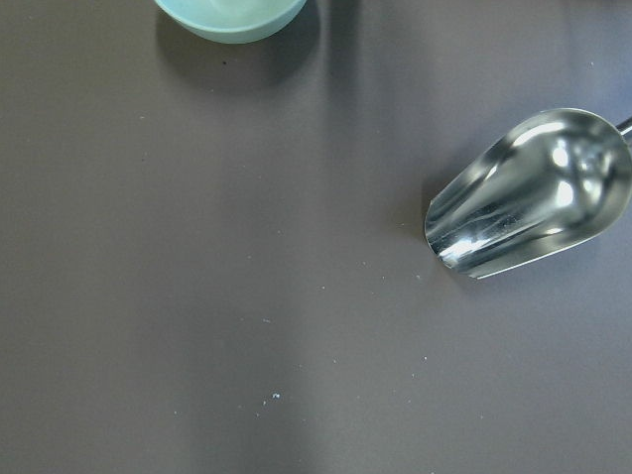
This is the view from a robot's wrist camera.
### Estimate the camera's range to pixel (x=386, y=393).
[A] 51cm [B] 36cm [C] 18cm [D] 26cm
[B]

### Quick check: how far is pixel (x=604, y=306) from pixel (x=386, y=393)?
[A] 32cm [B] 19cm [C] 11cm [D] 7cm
[B]

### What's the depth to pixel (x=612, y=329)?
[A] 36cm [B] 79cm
[A]

